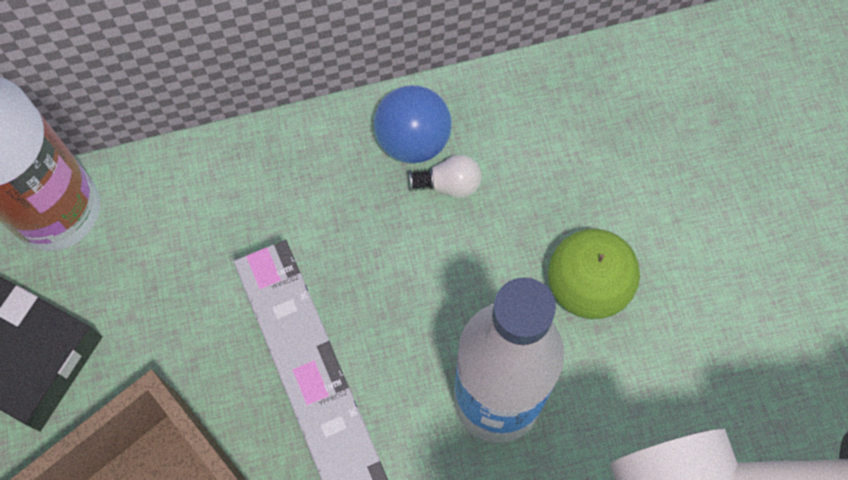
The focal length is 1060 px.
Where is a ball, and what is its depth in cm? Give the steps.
Location: (412, 124)
Edges: (385, 96), (440, 151)
Size in the image = √((440 − 385)² + (151 − 96)²) = 78 px
Physical size ≈ 5.5 cm
Distance from the camera = focal length × physical size ÷ size in the image = 1060 × 5.5 ÷ 78 = 74.7 cm
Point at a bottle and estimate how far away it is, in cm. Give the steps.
Location: (508, 362)
Edges: (458, 354), (562, 365)
Size in the image = √((562 − 458)² + (365 − 354)²) = 105 px
Physical size ≈ 5.8 cm
Distance from the camera = focal length × physical size ÷ size in the image = 1060 × 5.8 ÷ 105 = 58.6 cm
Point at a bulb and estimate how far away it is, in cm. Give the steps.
Location: (449, 177)
Edges: (409, 176), (480, 176)
Size in the image = 480 − 409 = 71 px
Physical size ≈ 5.1 cm
Distance from the camera = focal length × physical size ÷ size in the image = 1060 × 5.1 ÷ 71 = 76.1 cm
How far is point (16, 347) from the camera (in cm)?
71.4
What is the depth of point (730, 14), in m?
0.831
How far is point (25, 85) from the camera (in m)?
1.054
